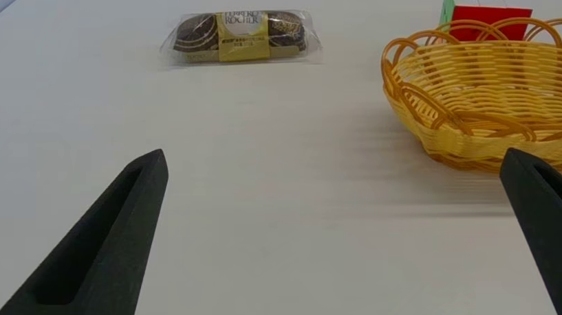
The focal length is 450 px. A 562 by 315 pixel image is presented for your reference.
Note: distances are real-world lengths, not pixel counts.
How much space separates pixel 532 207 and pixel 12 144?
1.039 feet

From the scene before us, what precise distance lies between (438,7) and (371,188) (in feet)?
0.953

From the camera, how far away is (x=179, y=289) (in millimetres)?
209

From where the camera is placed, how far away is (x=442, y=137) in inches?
9.56

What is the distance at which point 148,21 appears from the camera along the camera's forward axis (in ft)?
1.519

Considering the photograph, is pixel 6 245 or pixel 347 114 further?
pixel 347 114

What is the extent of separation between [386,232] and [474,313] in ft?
0.193

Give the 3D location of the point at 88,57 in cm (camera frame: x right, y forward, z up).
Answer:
(-16.8, 40.4, 8.7)

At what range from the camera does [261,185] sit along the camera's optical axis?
10.34 inches

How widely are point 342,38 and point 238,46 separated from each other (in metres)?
0.101

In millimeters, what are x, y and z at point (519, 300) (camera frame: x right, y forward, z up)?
(109, 192, -65)

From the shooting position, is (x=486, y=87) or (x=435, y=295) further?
(x=486, y=87)

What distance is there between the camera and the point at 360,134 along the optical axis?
297mm

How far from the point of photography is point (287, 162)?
278 millimetres

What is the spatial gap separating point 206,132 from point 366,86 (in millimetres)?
129

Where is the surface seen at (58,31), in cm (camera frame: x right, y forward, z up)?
(-21.6, 45.2, 12.2)

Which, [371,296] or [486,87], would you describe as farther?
[486,87]

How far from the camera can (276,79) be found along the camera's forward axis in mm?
359

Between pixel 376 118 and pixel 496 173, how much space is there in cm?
8.9

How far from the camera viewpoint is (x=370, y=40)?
40.8cm

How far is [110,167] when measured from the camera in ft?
0.931

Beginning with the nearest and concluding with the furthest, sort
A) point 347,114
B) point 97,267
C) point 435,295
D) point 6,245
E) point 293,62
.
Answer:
point 97,267, point 435,295, point 6,245, point 347,114, point 293,62

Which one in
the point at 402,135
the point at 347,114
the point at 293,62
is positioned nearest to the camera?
the point at 402,135
